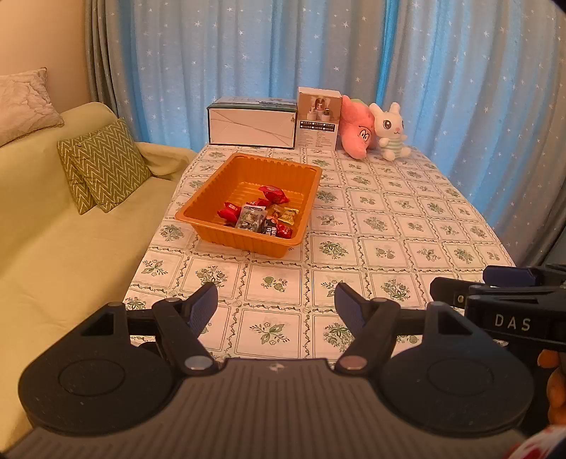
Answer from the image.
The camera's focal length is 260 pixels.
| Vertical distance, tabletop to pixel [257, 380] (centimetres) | 26 |
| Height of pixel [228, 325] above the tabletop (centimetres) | 0 |
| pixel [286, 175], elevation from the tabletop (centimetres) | 3 |
